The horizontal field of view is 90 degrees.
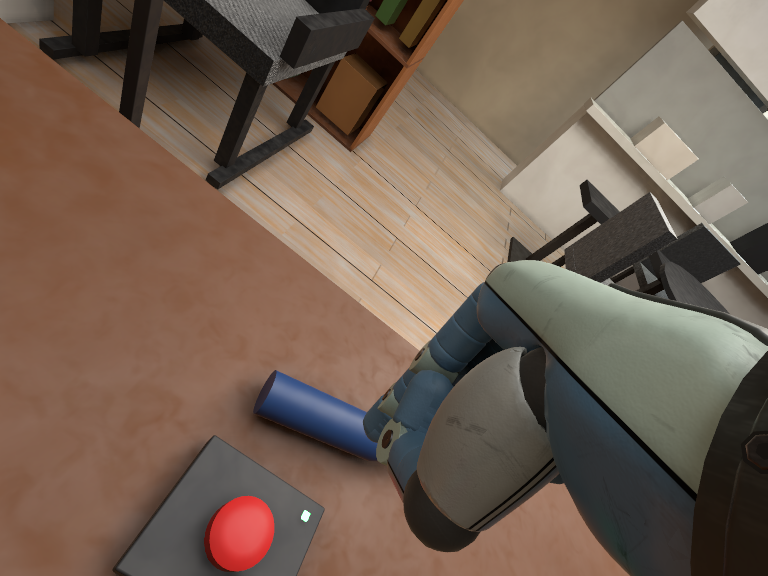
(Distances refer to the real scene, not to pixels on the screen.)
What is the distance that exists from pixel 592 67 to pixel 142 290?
429.5 centimetres

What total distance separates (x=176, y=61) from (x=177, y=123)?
1.526 ft

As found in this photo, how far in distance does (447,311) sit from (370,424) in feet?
6.420

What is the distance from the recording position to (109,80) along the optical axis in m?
1.574

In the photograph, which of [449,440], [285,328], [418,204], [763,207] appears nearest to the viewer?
[449,440]

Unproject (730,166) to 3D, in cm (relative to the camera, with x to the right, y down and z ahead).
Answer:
(266.1, -93.3, 293.9)

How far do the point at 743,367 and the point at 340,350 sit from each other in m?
0.483

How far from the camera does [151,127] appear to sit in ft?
5.152

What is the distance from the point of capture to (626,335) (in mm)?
60

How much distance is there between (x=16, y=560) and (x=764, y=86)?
3.949 meters

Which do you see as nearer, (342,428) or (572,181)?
(342,428)

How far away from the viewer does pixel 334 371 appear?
49.1 cm

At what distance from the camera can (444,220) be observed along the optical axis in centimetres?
259.3

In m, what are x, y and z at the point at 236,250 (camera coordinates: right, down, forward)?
(-0.194, -0.049, 0.504)

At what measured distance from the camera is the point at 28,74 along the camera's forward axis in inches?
18.32

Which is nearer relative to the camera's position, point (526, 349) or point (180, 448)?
point (526, 349)

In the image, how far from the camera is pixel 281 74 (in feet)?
4.521

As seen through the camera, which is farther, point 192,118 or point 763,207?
point 763,207

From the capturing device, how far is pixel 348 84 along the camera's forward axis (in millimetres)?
2169

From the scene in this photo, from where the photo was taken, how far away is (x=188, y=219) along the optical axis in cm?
48.7

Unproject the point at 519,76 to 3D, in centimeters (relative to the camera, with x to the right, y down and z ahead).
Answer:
(132.1, -206.2, 373.2)

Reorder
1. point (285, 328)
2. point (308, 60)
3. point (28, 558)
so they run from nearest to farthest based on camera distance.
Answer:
point (28, 558) < point (285, 328) < point (308, 60)

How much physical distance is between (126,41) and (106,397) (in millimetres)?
1978
